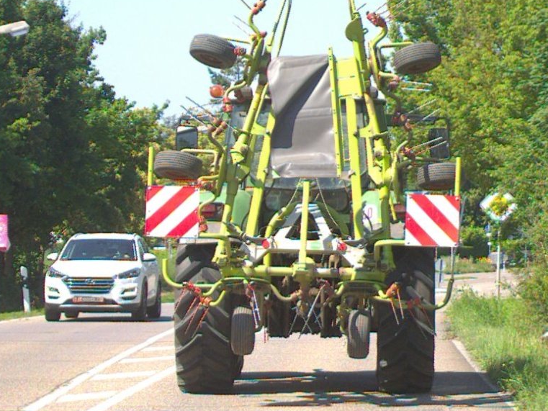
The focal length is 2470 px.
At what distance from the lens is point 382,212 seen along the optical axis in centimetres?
2004

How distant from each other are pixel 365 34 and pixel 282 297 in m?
2.22

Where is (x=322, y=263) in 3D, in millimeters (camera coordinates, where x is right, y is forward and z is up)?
(430, 21719, -502)

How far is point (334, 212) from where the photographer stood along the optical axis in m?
20.6

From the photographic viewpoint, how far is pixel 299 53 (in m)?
21.0

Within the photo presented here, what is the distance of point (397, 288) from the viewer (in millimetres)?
19728

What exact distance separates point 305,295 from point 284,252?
1846mm

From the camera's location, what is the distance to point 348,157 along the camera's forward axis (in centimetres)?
1928

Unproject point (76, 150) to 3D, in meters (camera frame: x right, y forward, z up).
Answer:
(-6.16, 77.26, 1.70)

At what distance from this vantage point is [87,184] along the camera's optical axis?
79.0 meters

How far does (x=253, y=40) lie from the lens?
2040 centimetres

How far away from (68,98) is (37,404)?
5653 cm

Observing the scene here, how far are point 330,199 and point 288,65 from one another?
4.03 ft

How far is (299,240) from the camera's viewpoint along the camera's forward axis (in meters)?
20.0

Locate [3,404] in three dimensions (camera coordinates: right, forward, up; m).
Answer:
(-2.24, 20.53, -1.64)

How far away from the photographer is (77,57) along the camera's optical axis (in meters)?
77.4
